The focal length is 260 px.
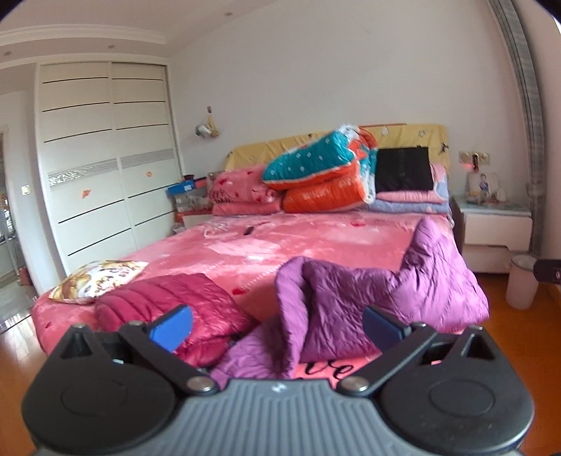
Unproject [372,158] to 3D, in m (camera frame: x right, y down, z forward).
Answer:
(0.563, -0.534, 1.418)

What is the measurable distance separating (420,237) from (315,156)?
991mm

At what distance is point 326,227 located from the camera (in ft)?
4.119

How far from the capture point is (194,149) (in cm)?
245.2

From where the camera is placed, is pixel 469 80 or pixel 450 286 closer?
pixel 450 286

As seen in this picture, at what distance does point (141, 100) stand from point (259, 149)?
141.3 centimetres

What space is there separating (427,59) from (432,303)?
177.6 centimetres

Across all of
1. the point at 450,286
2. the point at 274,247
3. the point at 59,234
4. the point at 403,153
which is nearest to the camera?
the point at 450,286

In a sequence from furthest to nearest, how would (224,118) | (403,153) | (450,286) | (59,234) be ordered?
1. (224,118)
2. (59,234)
3. (403,153)
4. (450,286)

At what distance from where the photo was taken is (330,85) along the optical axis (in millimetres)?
1637

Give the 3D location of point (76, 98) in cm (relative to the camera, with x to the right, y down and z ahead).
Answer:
(-176.3, -131.3, 148.8)

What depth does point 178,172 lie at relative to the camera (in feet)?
8.569

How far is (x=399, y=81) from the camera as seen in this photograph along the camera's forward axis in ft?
4.540

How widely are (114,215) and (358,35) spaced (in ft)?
8.175

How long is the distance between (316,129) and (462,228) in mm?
1249

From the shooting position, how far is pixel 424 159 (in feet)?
4.200

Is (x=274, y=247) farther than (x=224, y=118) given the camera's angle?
No

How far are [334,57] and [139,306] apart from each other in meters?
2.001

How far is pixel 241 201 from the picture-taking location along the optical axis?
68.70 inches

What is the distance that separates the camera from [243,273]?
2.886 feet

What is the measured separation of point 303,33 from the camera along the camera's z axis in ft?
5.093

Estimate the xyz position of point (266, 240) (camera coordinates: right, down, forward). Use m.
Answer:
(-0.051, -0.033, 1.183)

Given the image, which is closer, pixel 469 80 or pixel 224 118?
pixel 469 80
